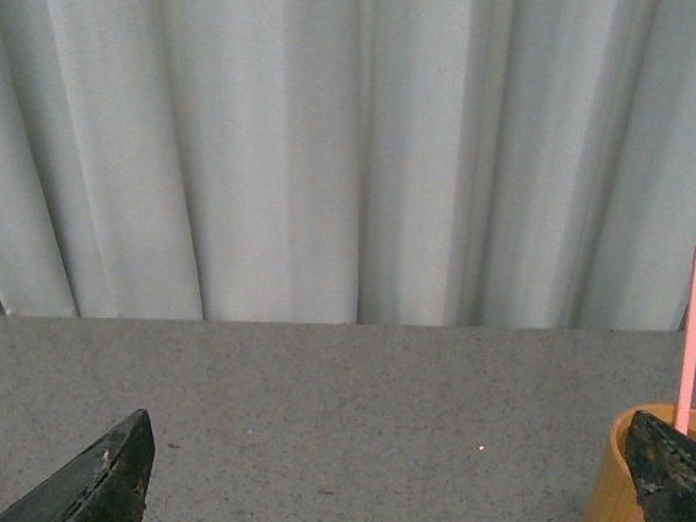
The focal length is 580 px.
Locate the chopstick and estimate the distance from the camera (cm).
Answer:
(692, 337), 31.7 cm

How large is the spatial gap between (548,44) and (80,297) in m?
0.545

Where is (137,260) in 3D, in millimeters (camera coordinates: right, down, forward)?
(-219, -1, 594)

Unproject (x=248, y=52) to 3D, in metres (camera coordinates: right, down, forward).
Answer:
(-0.085, -0.178, 0.501)

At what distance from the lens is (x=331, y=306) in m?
0.628

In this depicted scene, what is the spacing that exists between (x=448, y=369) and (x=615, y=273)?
231mm

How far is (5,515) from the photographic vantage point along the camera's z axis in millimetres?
70

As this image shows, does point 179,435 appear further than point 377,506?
Yes

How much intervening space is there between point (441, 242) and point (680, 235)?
9.30 inches

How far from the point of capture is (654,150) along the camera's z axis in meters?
0.571

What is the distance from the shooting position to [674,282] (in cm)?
60.3

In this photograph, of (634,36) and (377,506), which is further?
(634,36)

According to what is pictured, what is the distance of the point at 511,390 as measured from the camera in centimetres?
53.6

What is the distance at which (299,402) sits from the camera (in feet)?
1.693

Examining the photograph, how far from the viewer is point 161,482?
43.2 cm

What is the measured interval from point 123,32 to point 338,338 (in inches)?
13.65

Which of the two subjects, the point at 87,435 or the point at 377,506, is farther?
the point at 87,435

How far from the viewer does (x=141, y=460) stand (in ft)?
0.300
